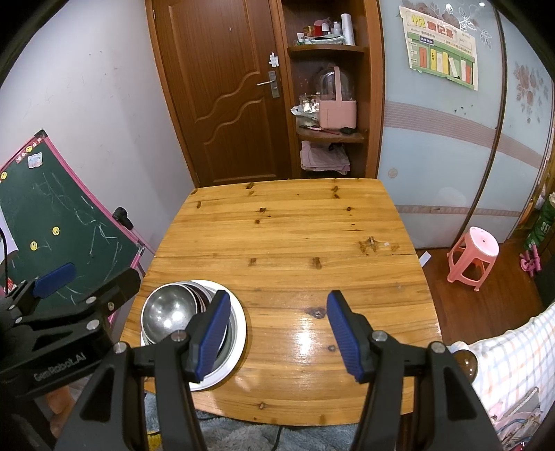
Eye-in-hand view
Compute the depth of the spot at pixel column 104, row 160 in camera coordinates. Answer in inches. Answer in JSON.
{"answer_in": 29.7}
Compute the depth of the spot at pixel column 258, row 89 in camera coordinates. Answer in inches. Answer in JSON.
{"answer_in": 45.4}
Compute the depth of the spot at pixel column 355, row 163 in camera coordinates. Answer in inches. Answer in JSON.
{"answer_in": 39.7}
Compute the depth of the spot at pixel column 246, row 141 in camera coordinates. Answer in inches. Answer in JSON.
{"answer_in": 56.9}
